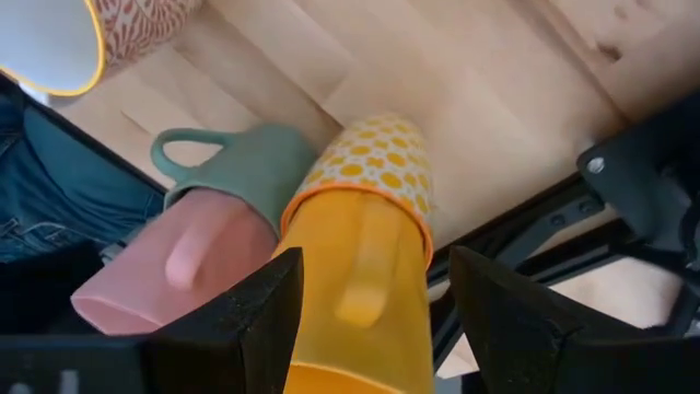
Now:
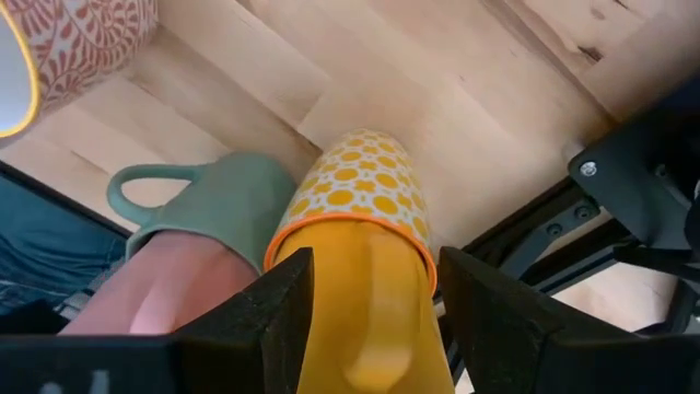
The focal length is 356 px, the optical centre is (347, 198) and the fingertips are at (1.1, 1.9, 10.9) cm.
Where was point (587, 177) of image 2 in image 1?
[594, 174]
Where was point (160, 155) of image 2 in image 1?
[198, 121]
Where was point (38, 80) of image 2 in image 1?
[105, 49]
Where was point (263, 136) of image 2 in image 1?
[291, 110]
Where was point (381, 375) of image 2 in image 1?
[363, 313]
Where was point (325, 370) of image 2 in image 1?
[320, 313]
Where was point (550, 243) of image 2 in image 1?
[553, 234]
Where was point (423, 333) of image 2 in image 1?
[401, 280]
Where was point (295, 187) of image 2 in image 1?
[315, 158]
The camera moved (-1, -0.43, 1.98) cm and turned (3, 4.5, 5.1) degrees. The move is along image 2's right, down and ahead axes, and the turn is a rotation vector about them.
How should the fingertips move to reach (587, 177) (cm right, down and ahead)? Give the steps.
Match in image 1: (594, 174)
Lens distortion: small
Corrected for the turn = (594, 174) rotated by (-3, -4.5, -5.1) degrees = (552, 174)
Parallax in x = 552 - 587 = -35 px
Pixels from centre = 552 - 347 = 205 px
Depth = (focal length × move right - pixels from centre × move ahead) / parallax = (356 × (-1) - 205 × 1.98) / (-35) = (-356 - 405.9) / (-35) = -761.9 / (-35) = 21.8 cm
Right of the camera ≈ 15.0 cm
Down from the camera ≈ -1.3 cm
From the fingertips = (right, down, depth) - fingertips = (15.0, -1.3, 21.8) - (1.1, 1.9, 10.9) = (13.9, -3.2, 10.9) cm
Is that point where the fingertips would close? no
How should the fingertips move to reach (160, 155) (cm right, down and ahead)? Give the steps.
Match in image 1: (198, 121)
Lens distortion: small
Corrected for the turn = (198, 121) rotated by (-3, -4.5, -5.1) degrees = (160, 153)
Parallax in y = 153 - 155 = -2 px, too small to triangulate
Depth ≈ 27.7 cm
Right of the camera ≈ -14.7 cm
Down from the camera ≈ -3.4 cm
From the fingertips = (right, down, depth) - fingertips = (-14.7, -3.4, 27.7) - (1.1, 1.9, 10.9) = (-15.8, -5.3, 16.8) cm
Is that point where the fingertips would close? no
